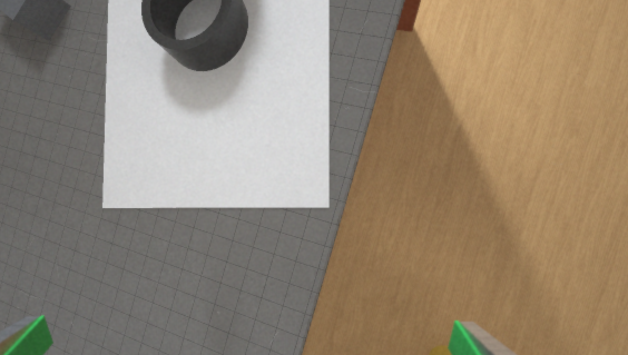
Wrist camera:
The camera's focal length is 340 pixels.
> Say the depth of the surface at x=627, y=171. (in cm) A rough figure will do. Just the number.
113
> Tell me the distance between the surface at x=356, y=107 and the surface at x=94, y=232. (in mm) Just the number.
324
